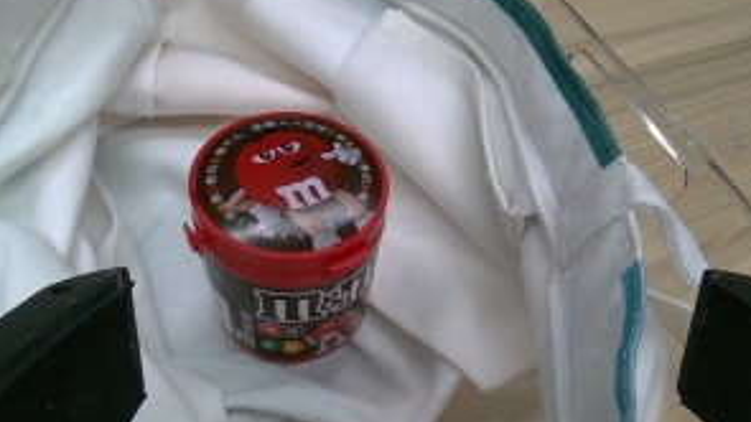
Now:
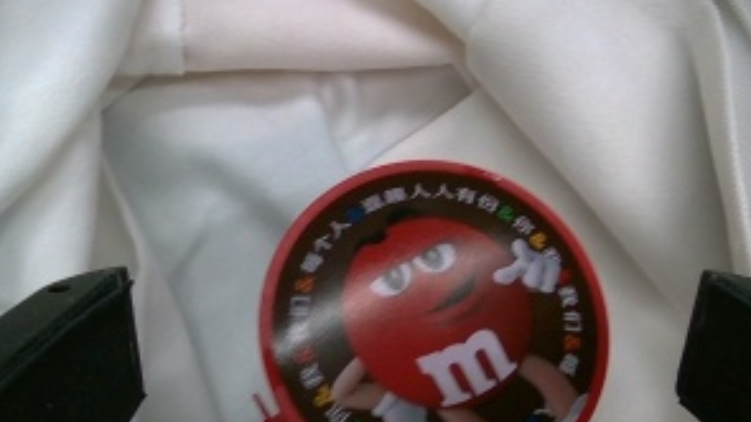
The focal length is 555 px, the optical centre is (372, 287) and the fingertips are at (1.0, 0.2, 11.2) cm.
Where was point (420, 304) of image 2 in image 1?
[278, 165]
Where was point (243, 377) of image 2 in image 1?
[182, 308]
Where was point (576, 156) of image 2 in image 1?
[405, 151]
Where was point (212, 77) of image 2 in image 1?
[173, 123]
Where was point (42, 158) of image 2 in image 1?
[58, 136]
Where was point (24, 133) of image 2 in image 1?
[51, 120]
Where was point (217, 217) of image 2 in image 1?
[170, 208]
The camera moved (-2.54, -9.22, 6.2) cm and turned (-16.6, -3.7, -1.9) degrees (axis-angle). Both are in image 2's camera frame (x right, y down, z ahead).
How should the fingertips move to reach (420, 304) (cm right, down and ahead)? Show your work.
Same point in image 1: (278, 165)
Lens distortion: small
Without the rotation = (278, 165) rotated by (16.6, 3.7, 1.9) degrees = (313, -21)
Disparity in y = -21 - 304 = -325 px
Pixels from centre = -21 - 287 = -308 px
Depth = (focal length × move down - pixels from centre × move ahead) / disparity = (555 × (-9.22) - (-308) × 6.2) / (-325) = (-5117.1 - (-1909.6)) / (-325) = -3207.5 / (-325) = 9.9 cm
Right of the camera = (x - centre x) × depth / focal length = (420 - 372) × 9.9 / 555 = 0.9 cm
Down from the camera = (y - centre y) × depth / focal length = (304 - 287) × 9.9 / 555 = 0.3 cm
Offset = (right, down, depth) - fingertips = (0.9, 0.3, 9.9) - (1.0, 0.2, 11.2) = (-0.1, 0.1, -1.3) cm
Between the fingers? yes
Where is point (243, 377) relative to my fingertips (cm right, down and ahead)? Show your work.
Same point in image 1: (182, 308)
Lens distortion: small
Without the rotation = (182, 308) rotated by (16.6, 3.7, 1.9) degrees = (218, 139)
Disparity in y = 139 - 377 = -238 px
Pixels from centre = 139 - 287 = -148 px
Depth = (focal length × move down - pixels from centre × move ahead) / disparity = (555 × (-9.22) - (-148) × 6.2) / (-238) = (-5117.1 - (-917.6)) / (-238) = -4199.5 / (-238) = 17.6 cm
Right of the camera = (x - centre x) × depth / focal length = (243 - 372) × 17.6 / 555 = -4.1 cm
Down from the camera = (y - centre y) × depth / focal length = (377 - 287) × 17.6 / 555 = 2.9 cm
Offset = (right, down, depth) - fingertips = (-4.1, 2.9, 17.6) - (1.0, 0.2, 11.2) = (-5.1, 2.7, 6.4) cm
Between the fingers? no
